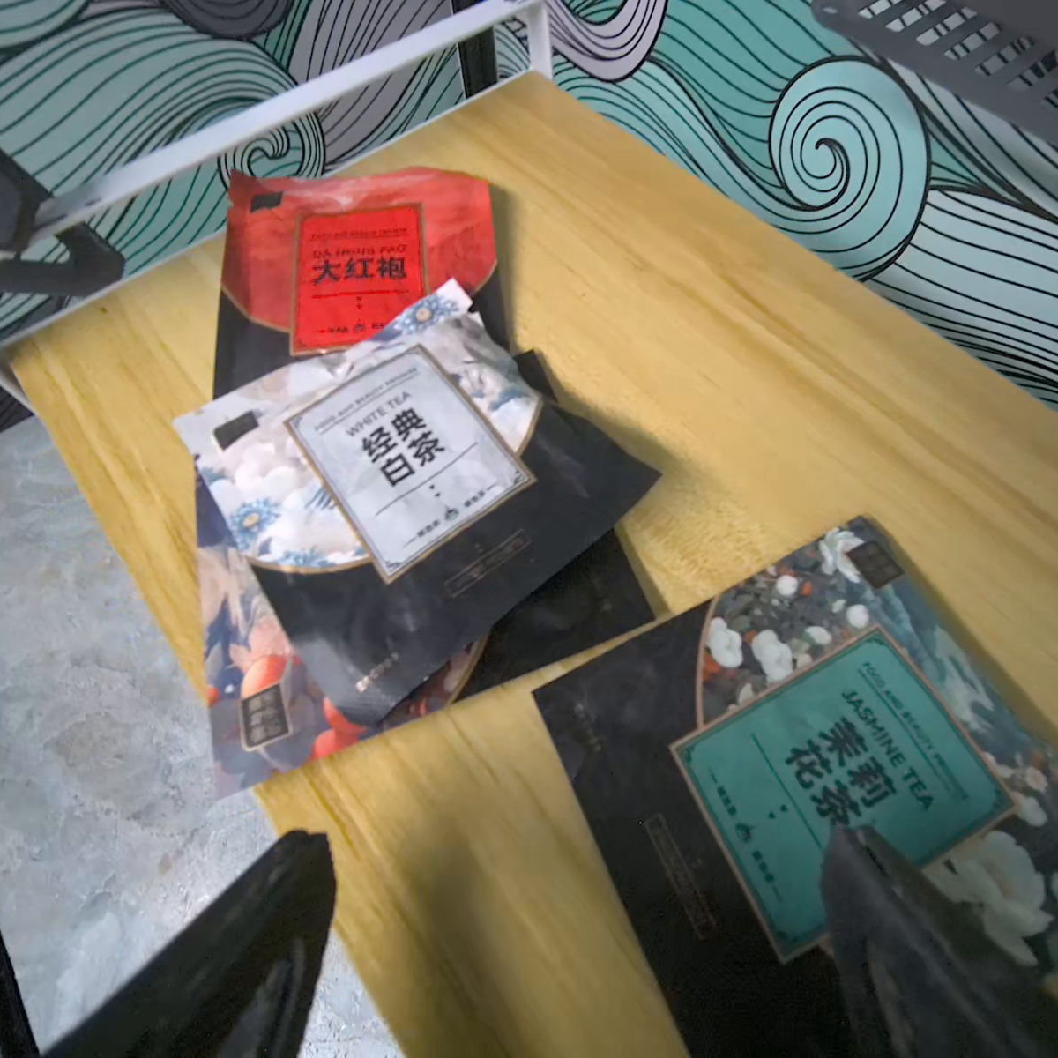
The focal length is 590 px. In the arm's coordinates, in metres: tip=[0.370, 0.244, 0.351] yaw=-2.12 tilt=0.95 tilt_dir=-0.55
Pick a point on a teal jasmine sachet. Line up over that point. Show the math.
Teal jasmine sachet: at (833, 761)
Going straight down, the gripper lands at: (571, 861)
Error right in the image ≈ 0.050 m
Error up in the image ≈ 0.016 m
Image right, in the arm's axes = (cos(yaw), sin(yaw)) = (cos(-2.12), sin(-2.12)) = (-0.522, -0.853)
Image up, in the arm's axes = (-sin(yaw), cos(yaw)) = (0.853, -0.522)
Move = error right · image right + error up · image up = 0.050 · (-0.522, -0.853) + 0.016 · (0.853, -0.522) = (-0.012, -0.051) m
New position = tip + move = (0.370, 0.244) + (-0.012, -0.051) = (0.358, 0.193) m
Distance to move = √((-0.012)² + (-0.051)²) = 0.052 m
Lined up before moving (within 0.02 m)? 0.052 ≥ 0.02, so no
